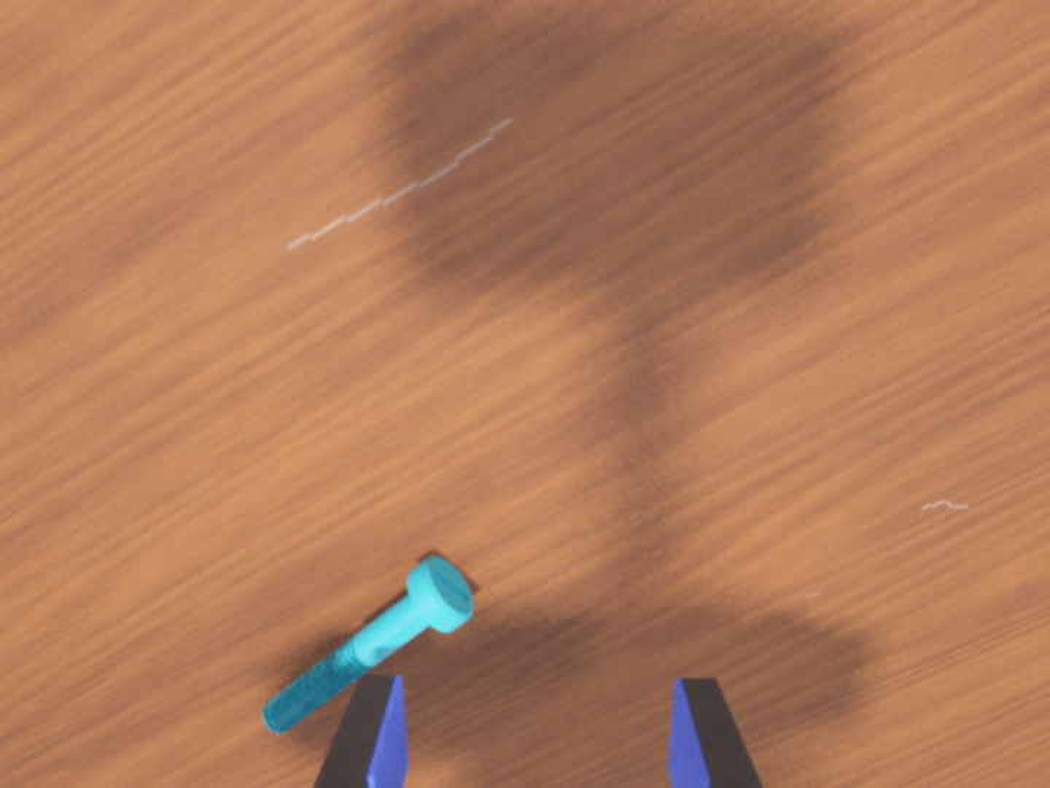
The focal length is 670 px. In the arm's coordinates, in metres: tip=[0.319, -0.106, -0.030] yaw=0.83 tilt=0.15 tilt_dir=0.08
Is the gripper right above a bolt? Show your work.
Bolt: at (422, 607)
Going straight down, the gripper lands at: (525, 628)
Offset right in the picture ≈ -0.022 m
Offset up in the picture ≈ 0.022 m
Picture right, in the arm's axes = (cos(yaw), sin(yaw)) = (cos(0.83), sin(0.83)) = (0.675, 0.738)
Picture up, in the arm's axes = (-sin(yaw), cos(yaw)) = (-0.738, 0.675)
Move = offset right · picture right + offset up · picture up = -0.022 · (0.675, 0.738) + 0.022 · (-0.738, 0.675) = (-0.031, -0.001) m
Target = tip + move = (0.319, -0.106) + (-0.031, -0.001) = (0.288, -0.107) m
Length of the move = √((-0.031)² + (-0.001)²) = 0.031 m
Lined up (within 0.02 m)? 0.031 ≥ 0.02, so no
